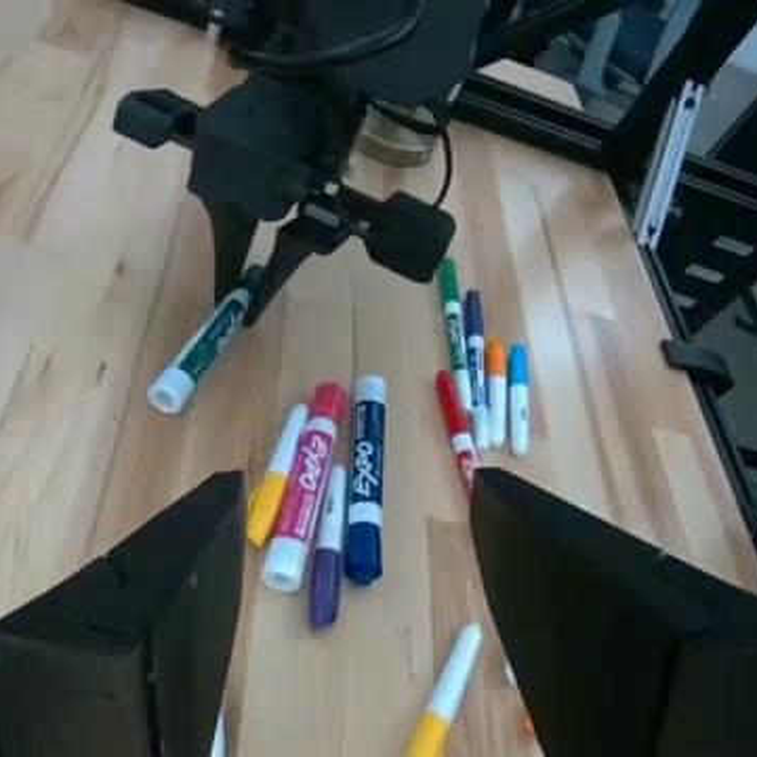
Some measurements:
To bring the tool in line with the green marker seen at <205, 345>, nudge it left.
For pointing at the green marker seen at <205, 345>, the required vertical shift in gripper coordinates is down.
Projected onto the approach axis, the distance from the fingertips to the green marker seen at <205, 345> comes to 24.2 cm.
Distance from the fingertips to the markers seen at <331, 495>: 23.1 cm.
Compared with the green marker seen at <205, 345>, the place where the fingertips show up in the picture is lower.
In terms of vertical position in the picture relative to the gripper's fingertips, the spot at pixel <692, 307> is further up.
